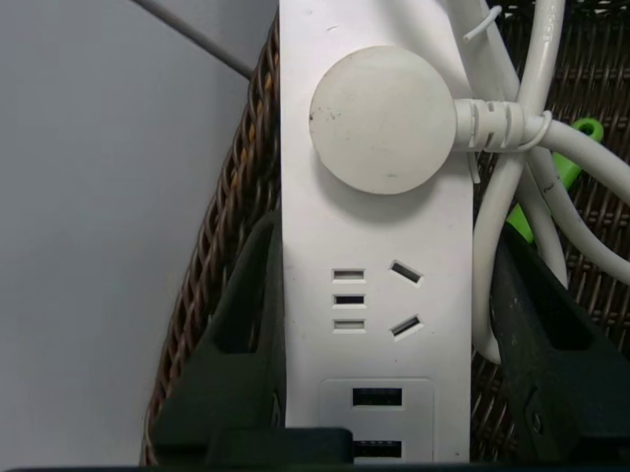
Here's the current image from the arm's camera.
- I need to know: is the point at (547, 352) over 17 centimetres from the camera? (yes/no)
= no
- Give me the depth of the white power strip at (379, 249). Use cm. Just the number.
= 14.0
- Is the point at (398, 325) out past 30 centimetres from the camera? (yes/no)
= no
